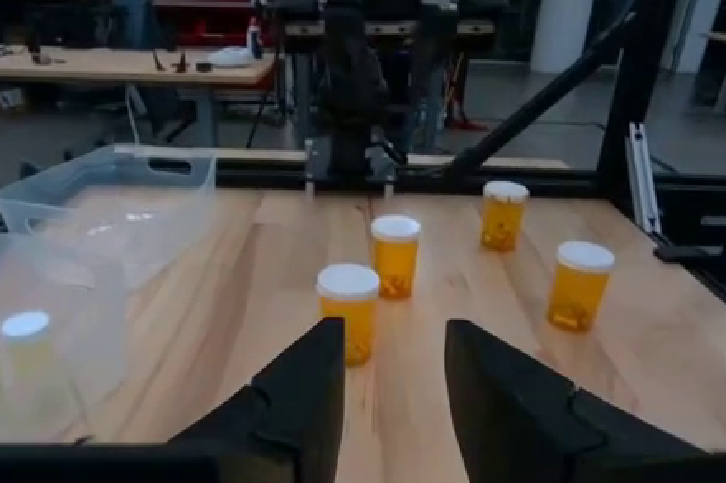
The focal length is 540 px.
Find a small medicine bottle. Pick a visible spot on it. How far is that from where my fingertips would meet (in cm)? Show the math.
Where the fingertips would meet: at (405, 349), depth ~ 11.0 cm
Small medicine bottle: at (504, 193), depth ~ 57.3 cm
Forward = object depth - fingertip depth = 57.3 - 11.0 = 46.3 cm
Right of the fingertips ~ 14.9 cm
Down from the fingertips ~ -8.6 cm
Total distance = sqrt(forward**2 + right**2 + down**2) = sqrt(46.3**2 + 14.9**2 + (-8.6)**2) = 49.4 cm
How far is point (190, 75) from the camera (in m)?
2.167
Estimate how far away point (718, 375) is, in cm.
40.7
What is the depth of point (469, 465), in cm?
9.2
